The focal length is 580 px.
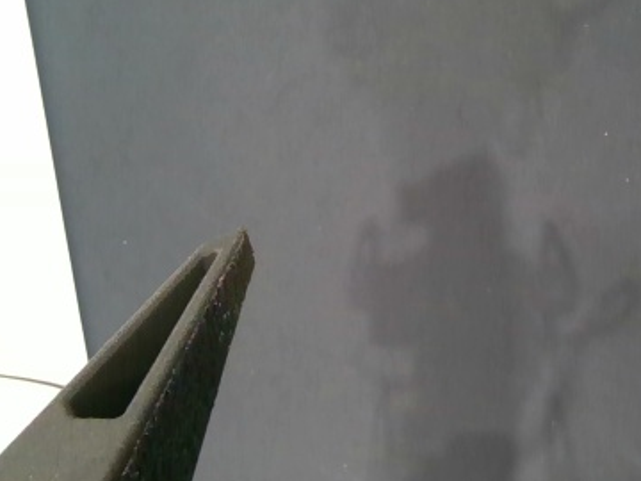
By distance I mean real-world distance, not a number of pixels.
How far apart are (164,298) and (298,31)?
25.7 centimetres

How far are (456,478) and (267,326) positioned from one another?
15.1 centimetres

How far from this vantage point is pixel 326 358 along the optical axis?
0.36 metres

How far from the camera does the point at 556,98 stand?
0.986 ft

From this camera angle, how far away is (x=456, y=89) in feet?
1.03

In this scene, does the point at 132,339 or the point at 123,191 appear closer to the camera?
the point at 132,339

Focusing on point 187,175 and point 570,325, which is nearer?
point 570,325

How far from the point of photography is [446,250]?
12.90 inches

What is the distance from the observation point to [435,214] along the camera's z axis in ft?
1.07

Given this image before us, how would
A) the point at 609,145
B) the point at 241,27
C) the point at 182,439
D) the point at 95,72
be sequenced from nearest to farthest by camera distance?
the point at 182,439
the point at 609,145
the point at 241,27
the point at 95,72

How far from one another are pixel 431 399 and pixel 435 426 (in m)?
0.02

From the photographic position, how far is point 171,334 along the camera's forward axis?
0.10m

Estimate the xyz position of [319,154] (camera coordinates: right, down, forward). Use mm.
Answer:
(1, -49, 337)

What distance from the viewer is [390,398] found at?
0.35m

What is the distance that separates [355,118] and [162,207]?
12.7 cm

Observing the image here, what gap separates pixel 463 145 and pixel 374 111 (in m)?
0.05

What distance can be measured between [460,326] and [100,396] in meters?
0.27

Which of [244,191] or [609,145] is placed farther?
[244,191]

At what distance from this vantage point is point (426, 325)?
0.34 meters

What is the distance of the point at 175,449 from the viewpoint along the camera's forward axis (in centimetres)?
8.9

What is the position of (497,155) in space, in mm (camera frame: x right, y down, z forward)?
(99, -47, 313)

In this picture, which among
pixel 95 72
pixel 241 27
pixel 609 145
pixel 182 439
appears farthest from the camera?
pixel 95 72

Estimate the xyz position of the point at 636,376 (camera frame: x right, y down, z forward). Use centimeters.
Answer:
(18.5, 8.0, 31.0)
